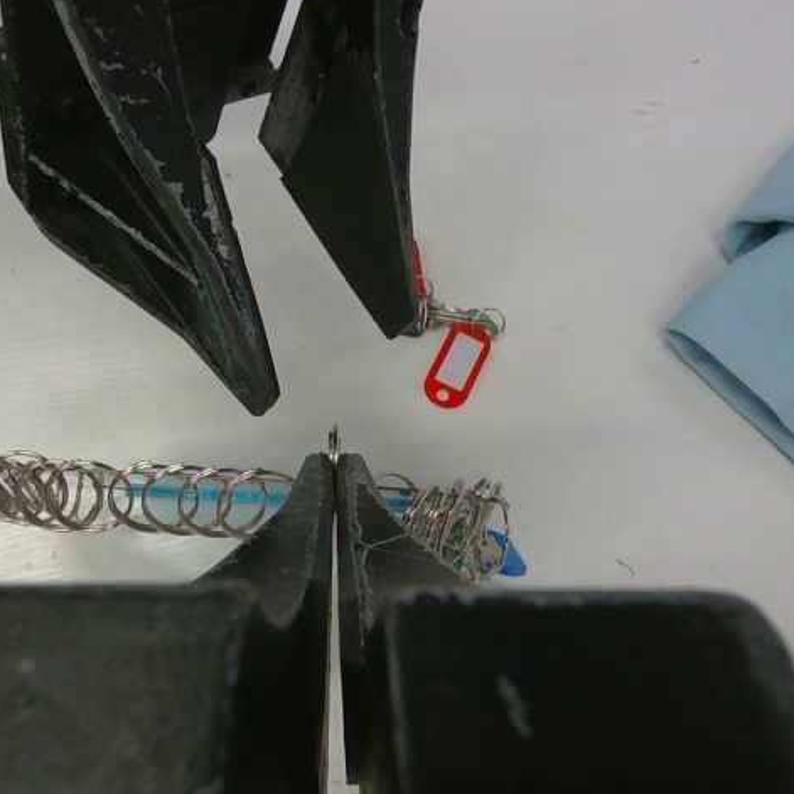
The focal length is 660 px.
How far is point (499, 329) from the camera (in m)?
0.335
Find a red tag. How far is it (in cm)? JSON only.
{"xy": [456, 371], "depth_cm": 32.0}
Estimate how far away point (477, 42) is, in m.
0.431
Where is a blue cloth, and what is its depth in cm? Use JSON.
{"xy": [786, 331], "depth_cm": 31.4}
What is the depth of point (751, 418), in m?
0.323
